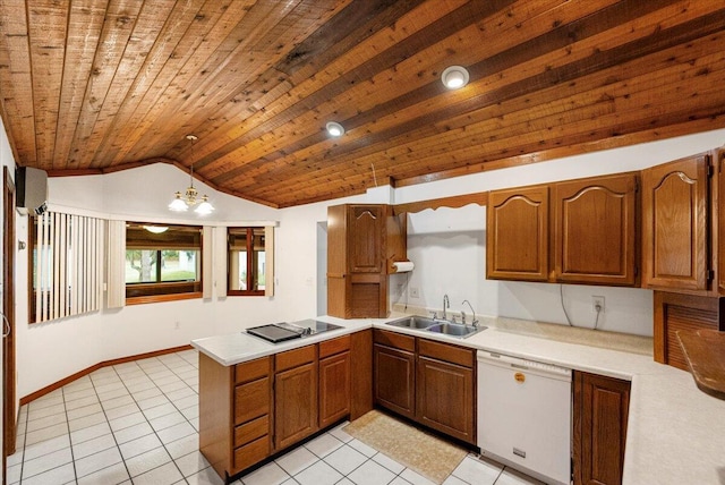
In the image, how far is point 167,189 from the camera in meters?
4.74

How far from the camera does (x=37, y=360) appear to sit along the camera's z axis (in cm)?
336

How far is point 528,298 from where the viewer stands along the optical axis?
2756 mm

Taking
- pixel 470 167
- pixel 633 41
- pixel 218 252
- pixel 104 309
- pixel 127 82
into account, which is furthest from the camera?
pixel 218 252

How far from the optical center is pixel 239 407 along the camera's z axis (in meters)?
2.13

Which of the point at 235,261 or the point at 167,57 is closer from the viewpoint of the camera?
the point at 167,57

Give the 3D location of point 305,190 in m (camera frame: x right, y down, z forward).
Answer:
(-0.81, -0.73, 4.54)

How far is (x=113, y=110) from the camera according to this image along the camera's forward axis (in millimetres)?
2348

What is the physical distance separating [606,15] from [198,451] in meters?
3.75

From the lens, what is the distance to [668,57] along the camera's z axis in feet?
5.54

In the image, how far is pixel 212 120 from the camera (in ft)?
10.1

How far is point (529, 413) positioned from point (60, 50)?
3.33m

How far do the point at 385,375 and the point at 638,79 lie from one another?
2.82 metres

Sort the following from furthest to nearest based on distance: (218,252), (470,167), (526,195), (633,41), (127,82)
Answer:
1. (218,252)
2. (470,167)
3. (526,195)
4. (127,82)
5. (633,41)

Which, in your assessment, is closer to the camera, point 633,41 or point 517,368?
point 633,41

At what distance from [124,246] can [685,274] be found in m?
5.62

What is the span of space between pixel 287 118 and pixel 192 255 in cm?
336

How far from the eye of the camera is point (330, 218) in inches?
138

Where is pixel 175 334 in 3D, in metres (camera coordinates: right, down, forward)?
(-2.83, 1.40, 4.84)

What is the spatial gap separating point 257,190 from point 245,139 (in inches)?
64.4

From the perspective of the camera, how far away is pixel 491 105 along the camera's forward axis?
228 centimetres

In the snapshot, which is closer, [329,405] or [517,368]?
[517,368]

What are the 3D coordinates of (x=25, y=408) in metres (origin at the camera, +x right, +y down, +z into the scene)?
(-3.27, 1.61, 3.11)
